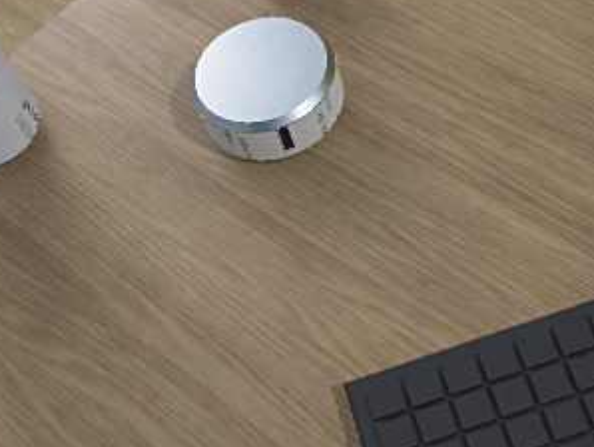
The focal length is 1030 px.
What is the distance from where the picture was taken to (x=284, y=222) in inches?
22.64

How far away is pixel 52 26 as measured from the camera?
0.699 meters

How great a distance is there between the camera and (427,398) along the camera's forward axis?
0.482 m

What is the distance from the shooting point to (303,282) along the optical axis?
0.551 meters
